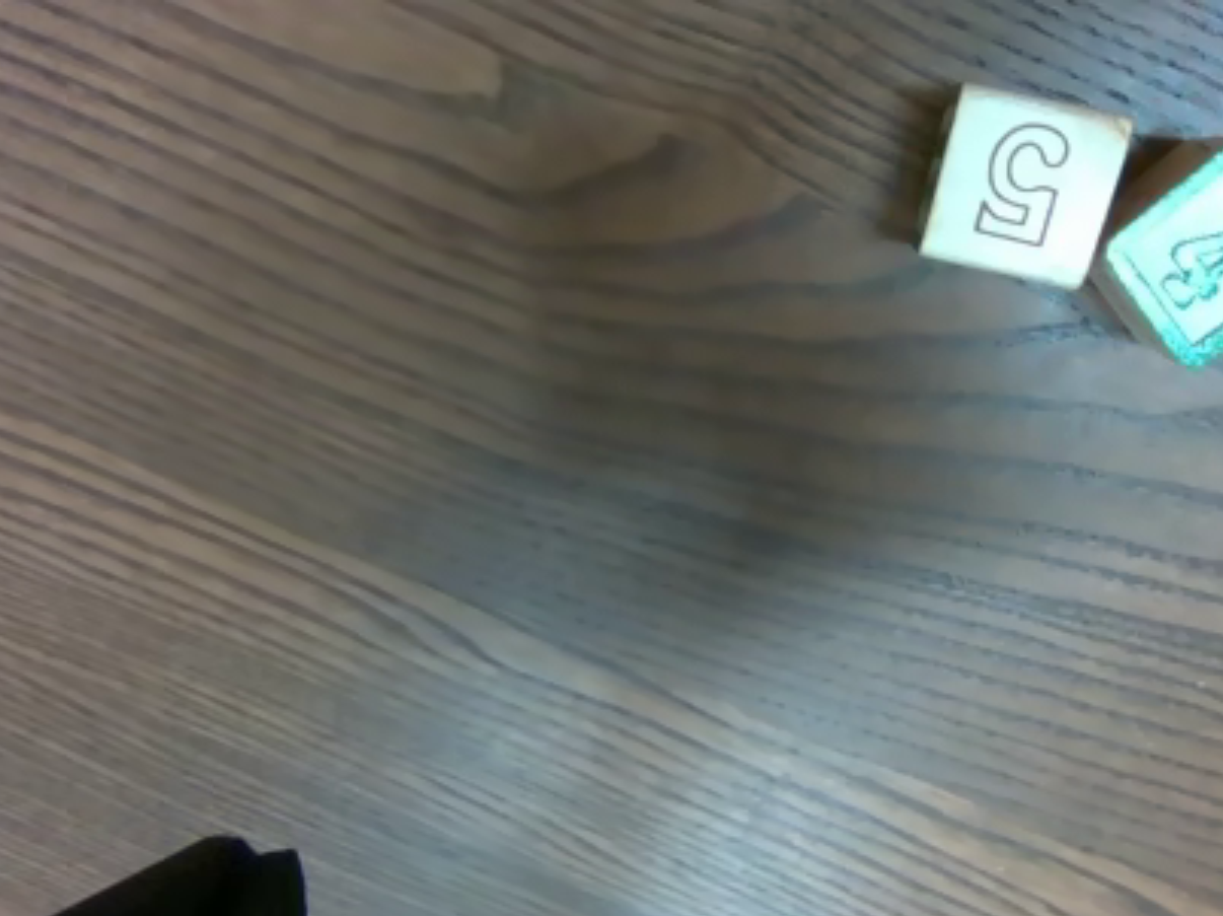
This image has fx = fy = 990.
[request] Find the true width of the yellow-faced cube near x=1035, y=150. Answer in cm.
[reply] Approximately 3.1 cm.
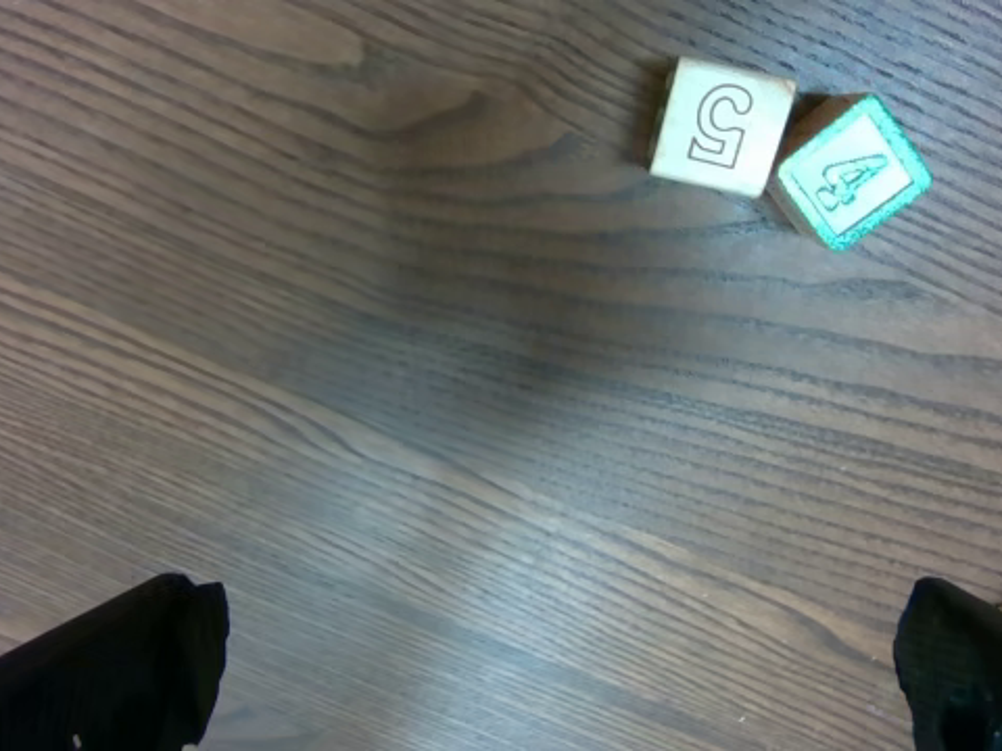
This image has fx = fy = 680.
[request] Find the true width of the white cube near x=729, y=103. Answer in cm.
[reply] Approximately 3.1 cm.
